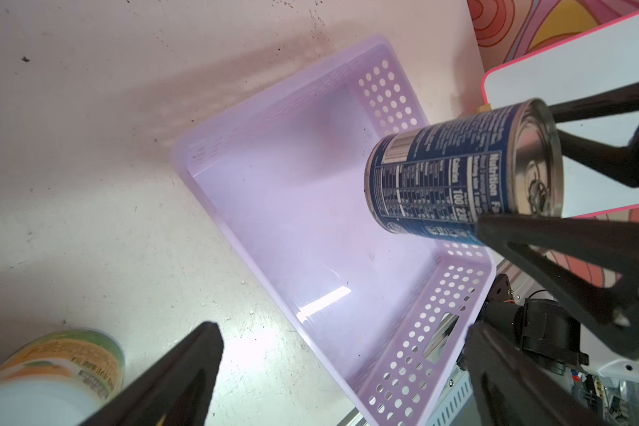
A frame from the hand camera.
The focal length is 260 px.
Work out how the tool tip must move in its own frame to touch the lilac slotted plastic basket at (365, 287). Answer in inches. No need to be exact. Shift 1 inch right, 7 inches down and 7 inches forward.
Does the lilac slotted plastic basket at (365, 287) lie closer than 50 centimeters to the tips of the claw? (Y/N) Y.
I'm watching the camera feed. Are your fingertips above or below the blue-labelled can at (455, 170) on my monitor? In the picture, the fingertips are below the blue-labelled can at (455, 170).
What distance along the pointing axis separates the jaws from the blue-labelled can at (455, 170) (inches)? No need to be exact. The blue-labelled can at (455, 170) is 3 inches ahead.
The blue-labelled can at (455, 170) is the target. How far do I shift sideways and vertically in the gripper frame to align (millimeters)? Aligning the claw with the blue-labelled can at (455, 170) in the gripper frame takes 68 millimeters right and 28 millimeters up.
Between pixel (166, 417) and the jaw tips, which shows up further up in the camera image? The jaw tips are further up in the camera image.
